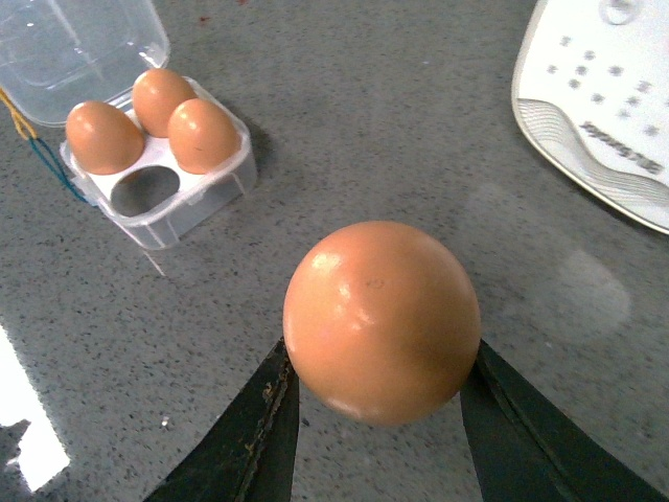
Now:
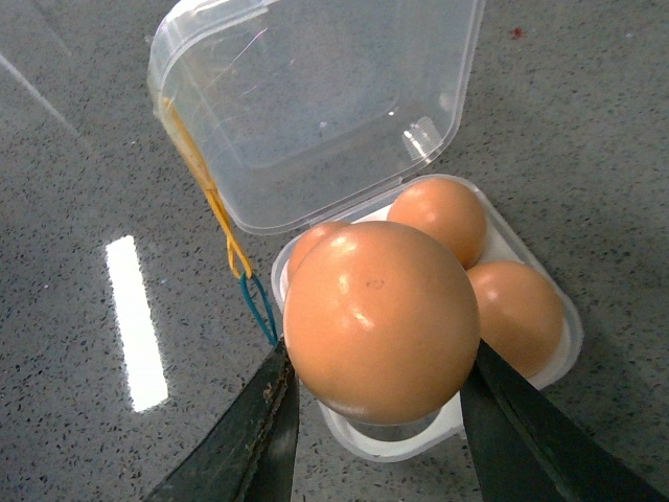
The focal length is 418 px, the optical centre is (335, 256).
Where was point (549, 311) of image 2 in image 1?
[217, 118]
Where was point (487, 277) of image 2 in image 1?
[181, 107]
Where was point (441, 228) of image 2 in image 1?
[159, 94]
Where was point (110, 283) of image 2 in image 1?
out of view
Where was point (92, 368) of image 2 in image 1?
out of view
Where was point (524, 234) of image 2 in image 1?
[245, 115]
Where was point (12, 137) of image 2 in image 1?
out of view
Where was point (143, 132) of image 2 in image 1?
out of view
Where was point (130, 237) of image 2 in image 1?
out of view
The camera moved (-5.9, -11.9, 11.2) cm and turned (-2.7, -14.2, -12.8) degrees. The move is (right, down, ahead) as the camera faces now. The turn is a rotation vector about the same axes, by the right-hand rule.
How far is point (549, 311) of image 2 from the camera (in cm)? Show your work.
In image 1: (217, 118)
Lens distortion: small
With the camera's turn undone = (217, 118) rotated by (2.7, 14.2, 12.8) degrees = (357, 89)
Disparity in y = 89 - 311 = -222 px
Pixels from centre = 89 - 256 = -167 px
Depth = (focal length · move down - pixels from centre · move ahead) / disparity = (418 · (-11.9) - (-167) · 11.2) / (-222) = (-4974.2 - (-1870.4)) / (-222) = -3103.8 / (-222) = 14.0 cm
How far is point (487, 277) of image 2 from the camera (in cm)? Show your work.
In image 1: (181, 107)
Lens distortion: small
With the camera's turn undone = (181, 107) rotated by (2.7, 14.2, 12.8) degrees = (325, 74)
Disparity in y = 74 - 277 = -203 px
Pixels from centre = 74 - 256 = -182 px
Depth = (focal length · move down - pixels from centre · move ahead) / disparity = (418 · (-11.9) - (-182) · 11.2) / (-203) = (-4974.2 - (-2038.4)) / (-203) = -2935.8 / (-203) = 14.5 cm
